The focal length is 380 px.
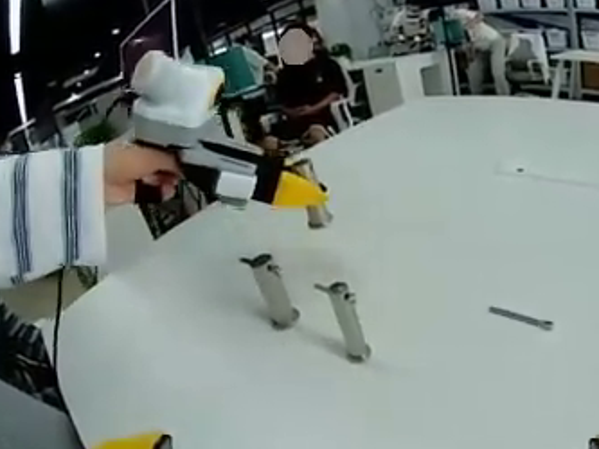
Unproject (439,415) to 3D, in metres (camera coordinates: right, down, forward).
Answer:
(0.083, 0.115, 0.197)

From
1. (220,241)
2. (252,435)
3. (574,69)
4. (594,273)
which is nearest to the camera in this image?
(252,435)

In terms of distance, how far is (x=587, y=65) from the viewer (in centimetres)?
351.0

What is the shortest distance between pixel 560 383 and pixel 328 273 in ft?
0.796

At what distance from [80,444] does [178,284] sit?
9.11 inches

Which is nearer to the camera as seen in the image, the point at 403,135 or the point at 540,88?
the point at 403,135

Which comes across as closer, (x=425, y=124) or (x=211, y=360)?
(x=211, y=360)

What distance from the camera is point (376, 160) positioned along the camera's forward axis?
65.8cm

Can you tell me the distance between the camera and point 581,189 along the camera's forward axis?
382mm

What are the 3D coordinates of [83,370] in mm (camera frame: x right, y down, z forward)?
(-249, 151, 355)

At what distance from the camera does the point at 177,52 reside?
672 mm

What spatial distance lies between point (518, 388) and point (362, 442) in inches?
4.13

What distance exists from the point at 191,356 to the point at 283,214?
27.3cm

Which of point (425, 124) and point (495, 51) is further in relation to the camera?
point (495, 51)

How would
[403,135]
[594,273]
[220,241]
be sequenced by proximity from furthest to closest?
[403,135], [220,241], [594,273]

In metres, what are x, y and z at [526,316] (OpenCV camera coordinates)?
(0.169, 0.067, 0.242)

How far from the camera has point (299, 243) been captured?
0.458m

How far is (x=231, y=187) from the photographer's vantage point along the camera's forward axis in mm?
308

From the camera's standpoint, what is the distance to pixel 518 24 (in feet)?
13.626

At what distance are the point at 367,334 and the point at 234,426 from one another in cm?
12.4

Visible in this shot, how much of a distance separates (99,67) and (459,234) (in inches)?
244.20

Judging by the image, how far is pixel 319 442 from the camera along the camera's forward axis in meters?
0.208

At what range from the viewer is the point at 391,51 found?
15.698 ft
